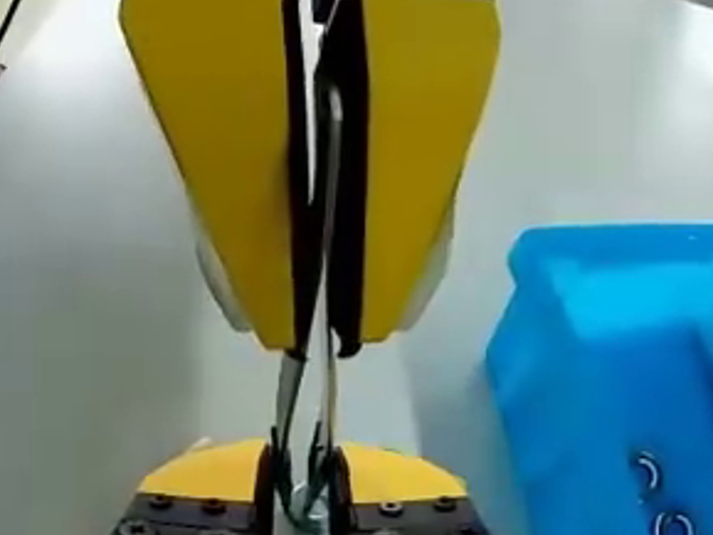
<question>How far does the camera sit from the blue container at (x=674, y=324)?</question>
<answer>It's 185 millimeters away.</answer>
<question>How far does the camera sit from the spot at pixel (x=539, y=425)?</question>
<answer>It's 133 millimeters away.</answer>
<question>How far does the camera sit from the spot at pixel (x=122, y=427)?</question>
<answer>It's 142 millimeters away.</answer>
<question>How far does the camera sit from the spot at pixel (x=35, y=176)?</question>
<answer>It's 213 millimeters away.</answer>
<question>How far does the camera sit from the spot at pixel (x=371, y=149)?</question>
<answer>It's 61 millimeters away.</answer>
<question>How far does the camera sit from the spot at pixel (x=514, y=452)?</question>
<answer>It's 148 millimeters away.</answer>
